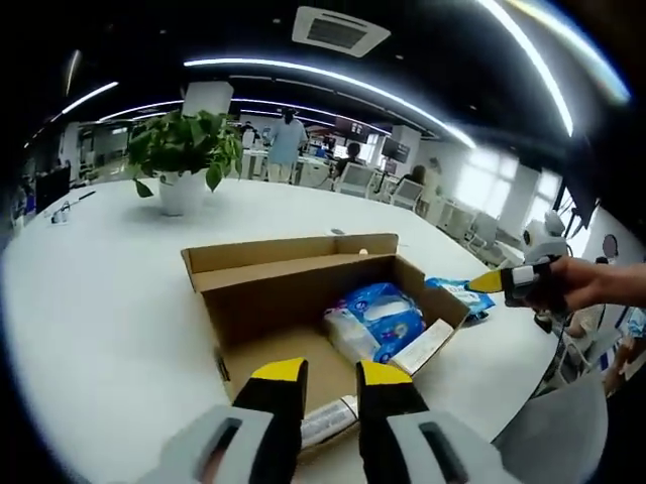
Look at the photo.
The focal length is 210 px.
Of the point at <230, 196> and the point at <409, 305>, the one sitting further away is the point at <230, 196>.
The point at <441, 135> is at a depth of 418 cm.
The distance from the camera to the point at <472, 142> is 363 cm.
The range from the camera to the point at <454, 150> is 414 cm.
